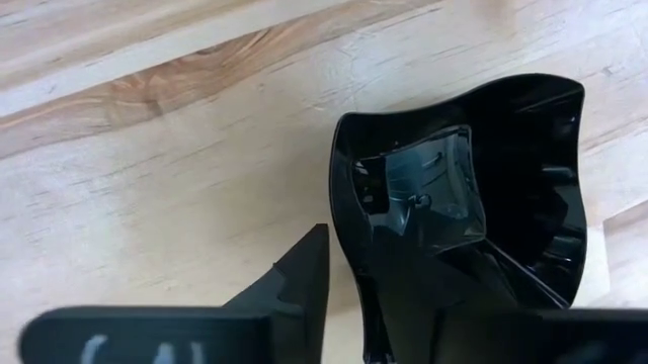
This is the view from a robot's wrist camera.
sideways offset the glossy black wavy-rimmed mini plate at <476, 192> vs gripper
(1) 43 mm to the left
(2) 43 mm to the right
(2)
Give me the range from the camera to the glossy black wavy-rimmed mini plate at <476, 192>.
(1) 249 mm
(2) 116 mm
(3) 54 mm
(4) 536 mm
(2)
